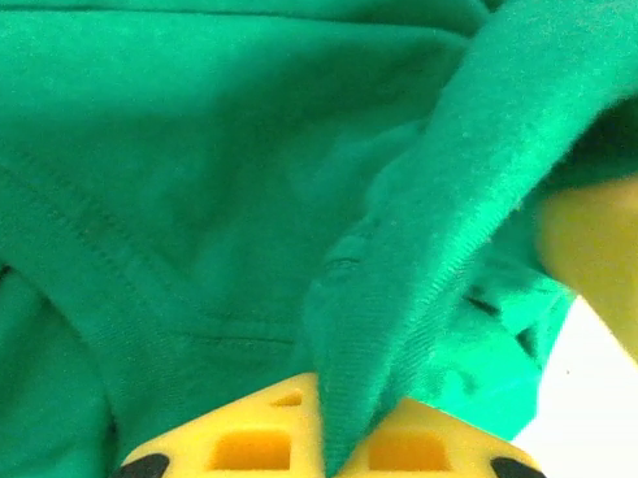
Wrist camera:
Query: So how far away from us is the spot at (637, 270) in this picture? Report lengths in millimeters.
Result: Roughly 86 mm.
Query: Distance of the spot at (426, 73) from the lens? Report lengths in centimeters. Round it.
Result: Roughly 14 cm.
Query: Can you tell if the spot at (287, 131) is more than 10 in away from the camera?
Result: Nope.
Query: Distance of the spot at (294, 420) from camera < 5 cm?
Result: Nope.
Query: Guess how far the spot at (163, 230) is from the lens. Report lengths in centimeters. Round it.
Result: Roughly 14 cm.
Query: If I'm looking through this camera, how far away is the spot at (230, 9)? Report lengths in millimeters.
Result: Roughly 123 mm.
